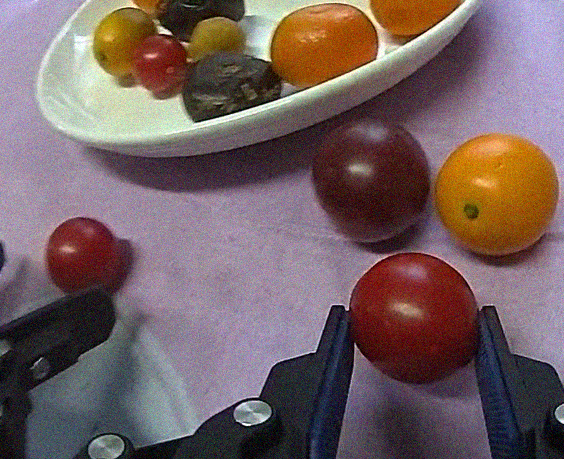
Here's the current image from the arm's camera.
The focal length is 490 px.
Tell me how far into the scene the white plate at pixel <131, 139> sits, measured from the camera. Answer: I'd estimate 6.9 inches.
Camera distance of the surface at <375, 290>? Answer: Depth: 4.4 inches.
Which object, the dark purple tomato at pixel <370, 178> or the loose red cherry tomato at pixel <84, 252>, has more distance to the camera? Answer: The loose red cherry tomato, I'd say.
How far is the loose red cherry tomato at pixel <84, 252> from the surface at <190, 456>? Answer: approx 4.6 inches
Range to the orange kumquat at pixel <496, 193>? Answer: That's 5.0 inches.
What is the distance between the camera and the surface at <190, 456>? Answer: Around 2.8 inches.
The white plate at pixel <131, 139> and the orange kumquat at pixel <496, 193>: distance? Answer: I'd say 5.0 inches.
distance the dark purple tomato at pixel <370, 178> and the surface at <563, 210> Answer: Straight line: 2.7 inches.
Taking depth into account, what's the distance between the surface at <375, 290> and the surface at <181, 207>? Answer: ~4.3 inches
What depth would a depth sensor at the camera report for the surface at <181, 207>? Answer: Approximately 7.9 inches.
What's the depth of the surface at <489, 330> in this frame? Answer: Looks like 4.0 inches.
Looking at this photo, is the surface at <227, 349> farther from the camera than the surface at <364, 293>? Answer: Yes
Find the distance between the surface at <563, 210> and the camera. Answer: 5.7 inches, roughly.
